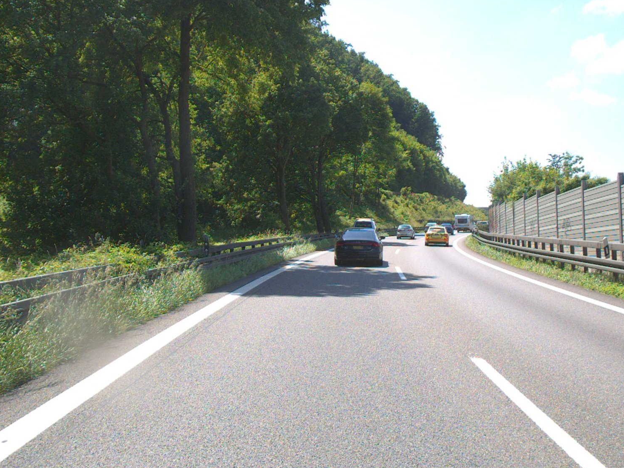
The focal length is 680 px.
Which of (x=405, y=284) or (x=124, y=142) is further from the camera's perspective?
(x=124, y=142)

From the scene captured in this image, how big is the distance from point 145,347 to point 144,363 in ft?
3.36

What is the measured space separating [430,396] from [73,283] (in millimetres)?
6035

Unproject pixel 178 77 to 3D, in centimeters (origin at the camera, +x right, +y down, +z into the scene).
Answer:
(-498, -555, 2531)

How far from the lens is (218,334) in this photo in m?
9.64

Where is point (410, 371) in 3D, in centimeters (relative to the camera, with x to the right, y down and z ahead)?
(104, 139, 715)

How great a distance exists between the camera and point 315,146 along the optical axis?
5619 cm

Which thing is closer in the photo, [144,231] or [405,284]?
[405,284]

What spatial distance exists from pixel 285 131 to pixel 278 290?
104ft

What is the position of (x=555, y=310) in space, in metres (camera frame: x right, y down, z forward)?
(4.66, 1.40, 12.86)

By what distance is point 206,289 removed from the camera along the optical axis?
15146 mm

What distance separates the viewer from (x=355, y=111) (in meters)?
55.1

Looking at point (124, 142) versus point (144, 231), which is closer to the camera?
point (144, 231)

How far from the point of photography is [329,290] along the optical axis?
51.7 feet

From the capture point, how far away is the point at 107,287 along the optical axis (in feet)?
30.8

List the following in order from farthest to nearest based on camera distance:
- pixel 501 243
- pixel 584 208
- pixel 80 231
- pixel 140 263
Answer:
1. pixel 501 243
2. pixel 584 208
3. pixel 80 231
4. pixel 140 263

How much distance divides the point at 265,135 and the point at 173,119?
17625 mm

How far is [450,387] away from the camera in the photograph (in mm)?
6629

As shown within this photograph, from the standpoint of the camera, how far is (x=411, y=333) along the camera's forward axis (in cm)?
979

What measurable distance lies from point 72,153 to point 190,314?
505 inches

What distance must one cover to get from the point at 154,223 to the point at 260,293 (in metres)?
8.43

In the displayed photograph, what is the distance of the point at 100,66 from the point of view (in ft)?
84.6

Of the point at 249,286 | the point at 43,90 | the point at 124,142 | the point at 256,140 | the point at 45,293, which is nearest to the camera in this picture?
the point at 45,293
